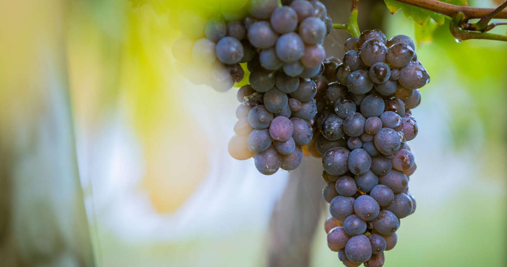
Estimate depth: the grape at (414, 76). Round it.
Roughly 0.25 m.
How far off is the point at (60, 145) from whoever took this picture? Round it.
Roughly 0.28 m.
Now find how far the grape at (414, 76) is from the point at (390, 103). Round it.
Roughly 0.02 m.
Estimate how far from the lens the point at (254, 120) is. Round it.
Roughly 0.25 m.
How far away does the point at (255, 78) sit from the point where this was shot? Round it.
Roughly 0.24 m.
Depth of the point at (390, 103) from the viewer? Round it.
Roughly 0.27 m.
